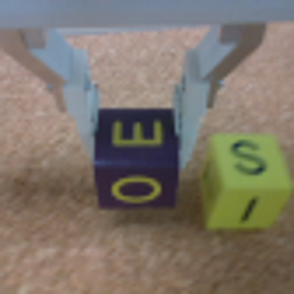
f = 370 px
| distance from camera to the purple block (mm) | 162 |
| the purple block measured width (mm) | 35 |
